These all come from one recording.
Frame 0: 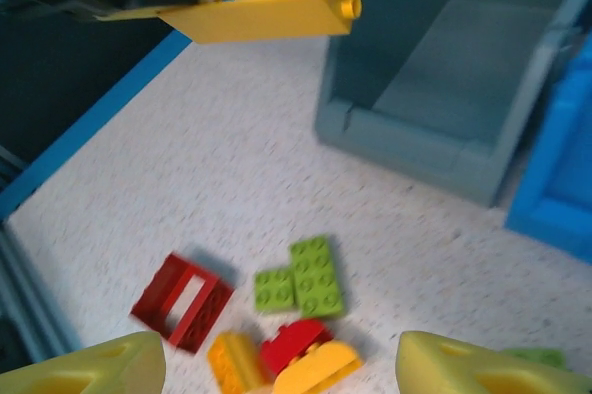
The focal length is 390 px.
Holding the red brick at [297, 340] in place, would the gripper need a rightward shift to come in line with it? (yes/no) Yes
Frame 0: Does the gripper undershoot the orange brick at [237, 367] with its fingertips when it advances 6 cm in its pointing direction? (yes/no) Yes
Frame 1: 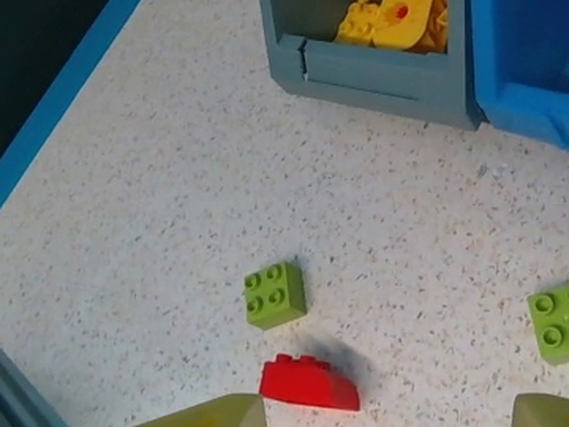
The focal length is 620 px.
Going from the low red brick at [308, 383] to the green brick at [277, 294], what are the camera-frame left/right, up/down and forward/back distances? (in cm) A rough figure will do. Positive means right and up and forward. (-2, 4, 5)
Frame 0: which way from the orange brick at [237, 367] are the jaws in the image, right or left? right
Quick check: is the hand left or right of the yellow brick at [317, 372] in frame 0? left
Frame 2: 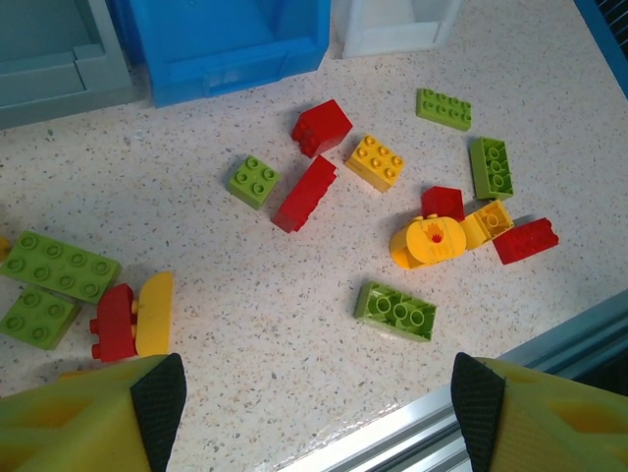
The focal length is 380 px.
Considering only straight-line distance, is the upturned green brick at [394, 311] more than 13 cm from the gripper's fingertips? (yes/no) Yes
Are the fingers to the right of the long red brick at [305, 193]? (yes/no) Yes
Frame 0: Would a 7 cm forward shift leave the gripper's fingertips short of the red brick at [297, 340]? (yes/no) Yes
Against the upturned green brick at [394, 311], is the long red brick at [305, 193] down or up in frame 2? up
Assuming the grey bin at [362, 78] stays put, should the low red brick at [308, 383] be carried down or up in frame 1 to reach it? up
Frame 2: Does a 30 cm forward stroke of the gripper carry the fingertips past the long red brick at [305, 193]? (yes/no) Yes
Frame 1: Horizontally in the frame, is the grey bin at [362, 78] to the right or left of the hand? left
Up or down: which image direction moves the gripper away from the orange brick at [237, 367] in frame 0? up
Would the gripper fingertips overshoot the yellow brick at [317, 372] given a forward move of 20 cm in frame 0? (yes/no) Yes
